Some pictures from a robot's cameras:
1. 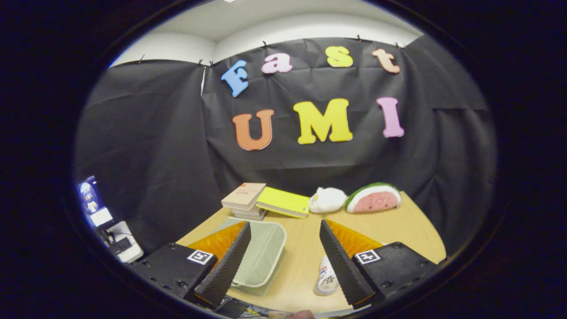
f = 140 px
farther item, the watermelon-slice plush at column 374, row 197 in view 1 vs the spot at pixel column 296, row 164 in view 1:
The spot at pixel column 296, row 164 in view 1.
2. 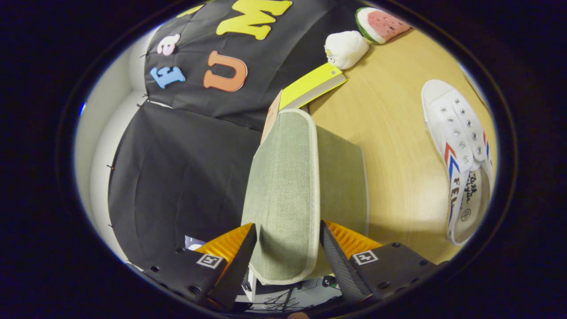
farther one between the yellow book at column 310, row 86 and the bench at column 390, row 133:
The yellow book.
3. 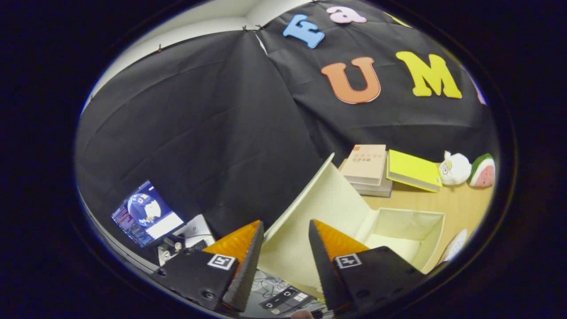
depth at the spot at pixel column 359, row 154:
0.580 meters.
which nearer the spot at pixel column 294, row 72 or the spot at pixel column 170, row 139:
The spot at pixel column 170, row 139.
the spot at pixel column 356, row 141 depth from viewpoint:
0.802 meters.
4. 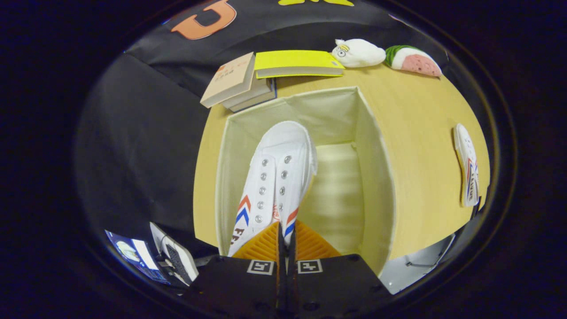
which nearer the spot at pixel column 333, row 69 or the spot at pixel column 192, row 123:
The spot at pixel column 333, row 69.
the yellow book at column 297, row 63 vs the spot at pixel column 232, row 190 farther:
The yellow book at column 297, row 63.
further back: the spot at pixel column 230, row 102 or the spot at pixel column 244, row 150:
The spot at pixel column 230, row 102.
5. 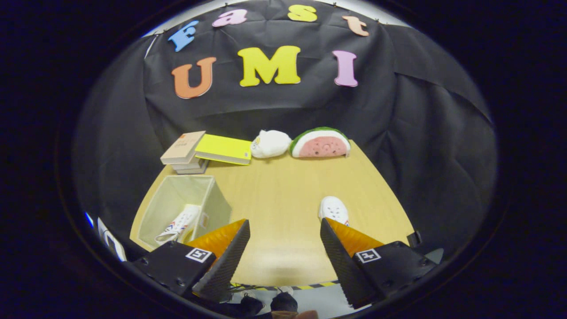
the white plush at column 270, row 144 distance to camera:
0.631 meters.
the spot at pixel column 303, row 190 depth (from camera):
0.508 meters.
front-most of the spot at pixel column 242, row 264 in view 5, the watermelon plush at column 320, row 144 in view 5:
The spot at pixel column 242, row 264 in view 5.
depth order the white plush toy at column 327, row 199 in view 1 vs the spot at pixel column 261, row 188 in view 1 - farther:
The spot at pixel column 261, row 188 in view 1.
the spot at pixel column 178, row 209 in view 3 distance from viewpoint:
0.570 meters.
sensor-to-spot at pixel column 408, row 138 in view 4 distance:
0.239 meters.
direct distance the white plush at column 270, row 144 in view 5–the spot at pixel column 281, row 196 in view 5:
0.276 meters.
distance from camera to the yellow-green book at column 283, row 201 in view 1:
0.670 meters.
